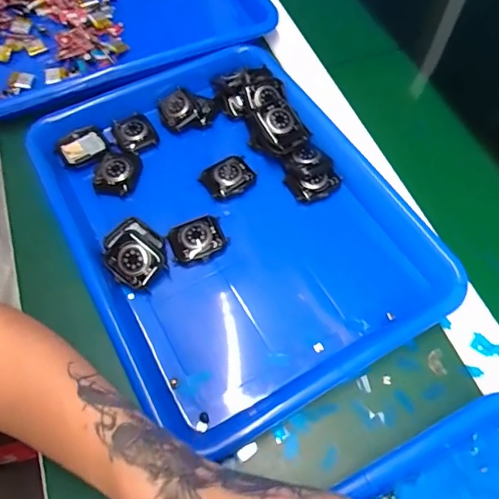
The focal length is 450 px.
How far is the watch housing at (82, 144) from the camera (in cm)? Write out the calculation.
Edges: (61, 159), (103, 134)
Actual size ≈ 4.6 cm
Apparent size = √((103 − 61)² + (159 − 134)²) = 49 px
Distance = focal length × actual size / apparent size = 450 × 4.6 / 49 = 42.2 cm
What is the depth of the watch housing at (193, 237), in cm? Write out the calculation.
Edges: (171, 251), (222, 231)
Actual size ≈ 4.5 cm
Apparent size = √((222 − 171)² + (251 − 231)²) = 55 px
Distance = focal length × actual size / apparent size = 450 × 4.5 / 55 = 36.8 cm
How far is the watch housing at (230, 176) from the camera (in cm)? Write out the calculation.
Edges: (209, 193), (247, 164)
Actual size ≈ 4.4 cm
Apparent size = √((247 − 209)² + (193 − 164)²) = 48 px
Distance = focal length × actual size / apparent size = 450 × 4.4 / 48 = 41.3 cm
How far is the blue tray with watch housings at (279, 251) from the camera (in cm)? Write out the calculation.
Edges: (140, 80), (335, 387)
Actual size ≈ 30.7 cm
Apparent size = √((335 − 140)² + (387 − 80)²) = 364 px
Distance = focal length × actual size / apparent size = 450 × 30.7 / 364 = 38.0 cm
